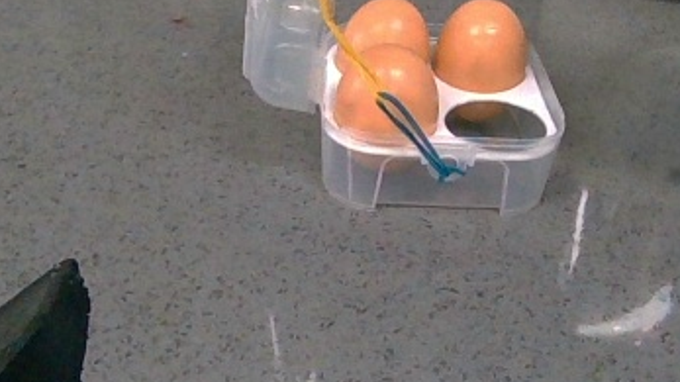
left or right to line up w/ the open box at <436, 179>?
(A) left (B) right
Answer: B
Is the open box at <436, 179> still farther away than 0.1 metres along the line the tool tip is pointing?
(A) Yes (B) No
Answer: A
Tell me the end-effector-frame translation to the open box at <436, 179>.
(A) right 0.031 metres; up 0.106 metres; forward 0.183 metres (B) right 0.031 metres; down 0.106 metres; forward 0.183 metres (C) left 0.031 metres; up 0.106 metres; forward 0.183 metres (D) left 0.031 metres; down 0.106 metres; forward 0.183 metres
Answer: B
